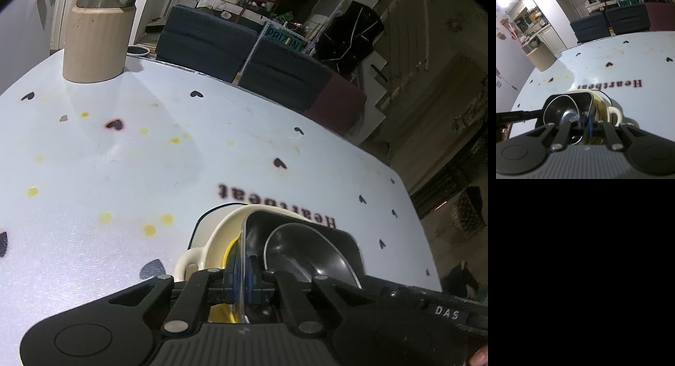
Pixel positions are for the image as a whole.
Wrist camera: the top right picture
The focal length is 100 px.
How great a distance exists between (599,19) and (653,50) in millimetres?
613

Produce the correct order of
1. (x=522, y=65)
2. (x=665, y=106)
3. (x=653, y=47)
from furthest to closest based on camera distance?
(x=522, y=65) → (x=653, y=47) → (x=665, y=106)

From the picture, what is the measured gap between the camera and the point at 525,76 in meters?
1.094

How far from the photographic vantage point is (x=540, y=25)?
2138 mm

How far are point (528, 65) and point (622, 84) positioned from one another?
121.2 centimetres

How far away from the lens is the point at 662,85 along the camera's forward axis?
249 millimetres

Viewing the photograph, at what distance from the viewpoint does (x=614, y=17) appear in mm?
712

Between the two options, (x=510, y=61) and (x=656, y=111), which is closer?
(x=656, y=111)

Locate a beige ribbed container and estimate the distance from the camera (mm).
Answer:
[541,59], 580 mm

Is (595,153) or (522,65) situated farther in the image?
(522,65)

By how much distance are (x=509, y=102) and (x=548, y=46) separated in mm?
2159

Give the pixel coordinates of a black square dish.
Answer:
[582, 99]

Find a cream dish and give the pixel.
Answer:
[601,99]

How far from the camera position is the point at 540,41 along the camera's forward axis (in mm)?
550

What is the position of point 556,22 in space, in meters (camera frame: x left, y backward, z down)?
(0.650, -1.877, -1.501)

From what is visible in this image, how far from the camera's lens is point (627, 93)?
0.292m

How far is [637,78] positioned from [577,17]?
2443 mm

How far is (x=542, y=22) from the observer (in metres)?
2.087

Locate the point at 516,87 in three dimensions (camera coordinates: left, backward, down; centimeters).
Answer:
(79.0, -98.5, -2.4)

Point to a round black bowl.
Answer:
(562, 108)

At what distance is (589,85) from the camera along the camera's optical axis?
0.381 m
